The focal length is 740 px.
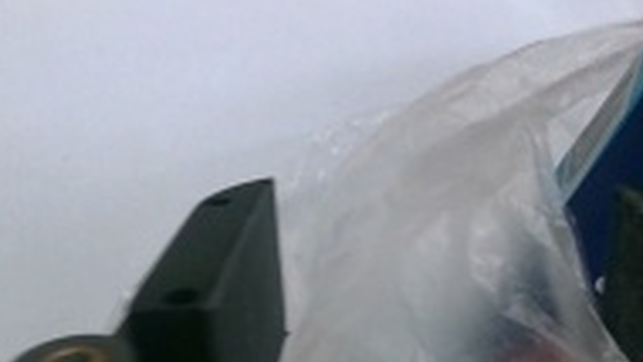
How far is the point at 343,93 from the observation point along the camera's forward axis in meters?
0.371

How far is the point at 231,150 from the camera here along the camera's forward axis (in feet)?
1.087

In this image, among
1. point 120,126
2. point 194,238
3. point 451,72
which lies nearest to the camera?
point 194,238

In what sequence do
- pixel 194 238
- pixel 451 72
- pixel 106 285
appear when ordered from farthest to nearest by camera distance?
1. pixel 451 72
2. pixel 106 285
3. pixel 194 238

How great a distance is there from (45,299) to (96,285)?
18mm

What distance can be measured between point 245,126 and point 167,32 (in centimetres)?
7.0

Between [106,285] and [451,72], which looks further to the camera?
[451,72]

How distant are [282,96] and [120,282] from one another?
126 millimetres

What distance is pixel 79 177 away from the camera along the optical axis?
1.006ft

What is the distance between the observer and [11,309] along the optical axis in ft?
0.864

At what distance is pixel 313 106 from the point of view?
14.15 inches

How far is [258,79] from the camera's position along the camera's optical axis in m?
0.365

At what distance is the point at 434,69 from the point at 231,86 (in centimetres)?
11.1

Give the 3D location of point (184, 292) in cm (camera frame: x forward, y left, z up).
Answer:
(8.2, 1.5, -1.2)

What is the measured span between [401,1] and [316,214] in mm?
183

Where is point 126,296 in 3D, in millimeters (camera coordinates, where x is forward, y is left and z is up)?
(271, 70, -42)

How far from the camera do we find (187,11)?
15.23 inches

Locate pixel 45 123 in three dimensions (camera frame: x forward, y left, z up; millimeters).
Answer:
(322, 113, 23)

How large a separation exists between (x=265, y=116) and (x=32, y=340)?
144mm

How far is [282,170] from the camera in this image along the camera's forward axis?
32.8 centimetres

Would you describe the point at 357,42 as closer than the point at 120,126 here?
No

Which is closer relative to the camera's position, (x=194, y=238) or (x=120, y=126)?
(x=194, y=238)

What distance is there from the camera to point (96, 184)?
306mm
